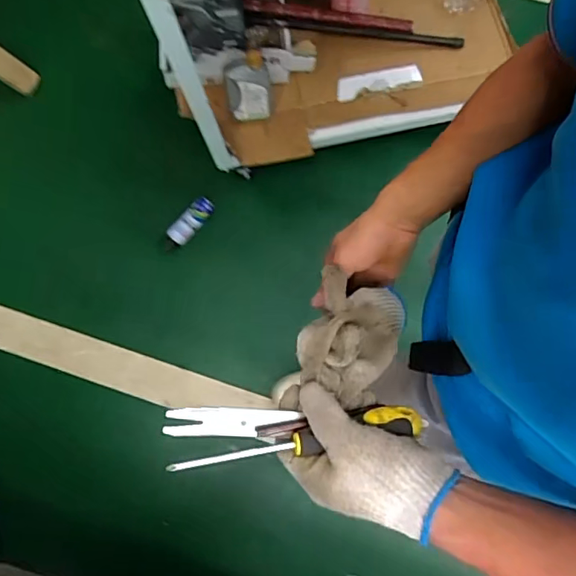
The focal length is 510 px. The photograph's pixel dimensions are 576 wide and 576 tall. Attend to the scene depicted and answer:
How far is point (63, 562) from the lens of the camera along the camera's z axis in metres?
1.163

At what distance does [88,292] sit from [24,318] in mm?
206

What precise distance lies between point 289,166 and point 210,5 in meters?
0.480

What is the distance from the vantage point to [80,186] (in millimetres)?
1901

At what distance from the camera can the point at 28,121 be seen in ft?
5.829

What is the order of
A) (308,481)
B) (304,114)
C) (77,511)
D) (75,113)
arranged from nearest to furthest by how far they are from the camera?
(308,481)
(77,511)
(304,114)
(75,113)

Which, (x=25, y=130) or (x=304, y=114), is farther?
(x=25, y=130)

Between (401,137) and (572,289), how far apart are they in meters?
1.210

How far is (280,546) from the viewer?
4.312ft

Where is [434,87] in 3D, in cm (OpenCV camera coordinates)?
(41.9, -58.0, 136.2)

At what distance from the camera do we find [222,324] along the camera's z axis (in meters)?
1.448

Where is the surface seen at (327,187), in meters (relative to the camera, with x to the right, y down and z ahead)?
(0.114, -0.301, 1.430)

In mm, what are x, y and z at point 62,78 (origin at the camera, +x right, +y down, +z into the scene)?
(-773, -732, 1692)

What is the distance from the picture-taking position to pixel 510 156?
1.432ft

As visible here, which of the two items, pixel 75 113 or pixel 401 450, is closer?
pixel 401 450

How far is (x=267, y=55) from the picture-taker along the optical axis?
1.241 meters

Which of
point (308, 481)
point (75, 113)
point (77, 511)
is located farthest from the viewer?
point (75, 113)

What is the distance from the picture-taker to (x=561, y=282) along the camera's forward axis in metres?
0.275

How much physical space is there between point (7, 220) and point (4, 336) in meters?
0.637

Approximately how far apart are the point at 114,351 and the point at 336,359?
1.076 meters

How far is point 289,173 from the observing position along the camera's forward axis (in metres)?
1.433

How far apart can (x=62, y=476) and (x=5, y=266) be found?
0.883 m
